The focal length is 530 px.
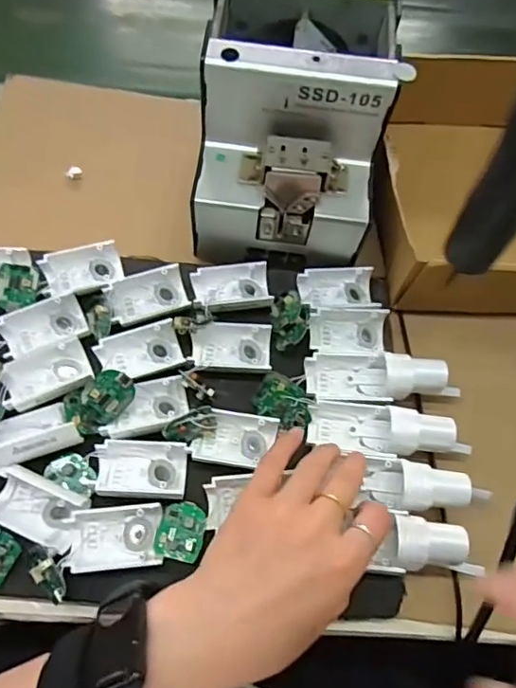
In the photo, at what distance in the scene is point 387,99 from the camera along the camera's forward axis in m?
0.34

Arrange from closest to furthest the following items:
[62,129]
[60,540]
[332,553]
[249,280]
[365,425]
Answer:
1. [332,553]
2. [60,540]
3. [365,425]
4. [249,280]
5. [62,129]

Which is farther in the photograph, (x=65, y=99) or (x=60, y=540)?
(x=65, y=99)

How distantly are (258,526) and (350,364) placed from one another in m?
0.15

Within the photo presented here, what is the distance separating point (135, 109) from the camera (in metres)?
0.49

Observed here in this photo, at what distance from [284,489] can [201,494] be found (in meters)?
0.08

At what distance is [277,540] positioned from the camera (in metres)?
0.27

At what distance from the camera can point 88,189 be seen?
457mm

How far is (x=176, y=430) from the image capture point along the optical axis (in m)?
0.34

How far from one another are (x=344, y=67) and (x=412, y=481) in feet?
0.86

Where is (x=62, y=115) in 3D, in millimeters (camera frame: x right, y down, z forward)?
(-181, -211, 482)

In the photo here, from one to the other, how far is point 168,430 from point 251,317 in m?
0.11

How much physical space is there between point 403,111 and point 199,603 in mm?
475

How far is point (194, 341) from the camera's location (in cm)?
38.6

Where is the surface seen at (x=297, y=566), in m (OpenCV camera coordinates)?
(0.019, 0.109, 0.267)

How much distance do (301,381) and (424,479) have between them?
10.2 cm

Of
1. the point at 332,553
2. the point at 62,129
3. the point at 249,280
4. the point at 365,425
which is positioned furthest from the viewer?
the point at 62,129

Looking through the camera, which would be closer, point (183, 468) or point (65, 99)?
point (183, 468)

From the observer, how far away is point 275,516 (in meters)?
0.28

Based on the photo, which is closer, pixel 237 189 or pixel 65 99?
pixel 237 189

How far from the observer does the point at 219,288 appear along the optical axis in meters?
0.40

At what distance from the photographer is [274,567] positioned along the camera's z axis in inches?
10.46

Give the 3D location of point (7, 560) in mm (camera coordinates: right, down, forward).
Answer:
(-151, 130, 323)
